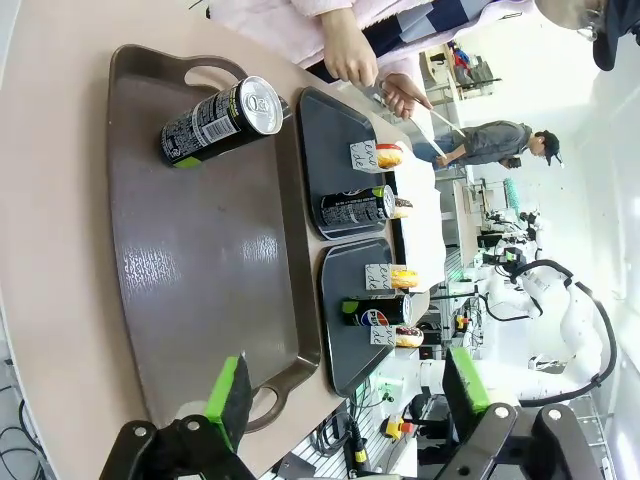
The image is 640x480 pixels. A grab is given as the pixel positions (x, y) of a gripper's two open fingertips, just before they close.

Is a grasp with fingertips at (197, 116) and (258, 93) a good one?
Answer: Yes

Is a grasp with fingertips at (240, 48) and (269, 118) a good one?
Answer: No

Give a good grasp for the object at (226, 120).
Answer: [[221, 76], [252, 154]]

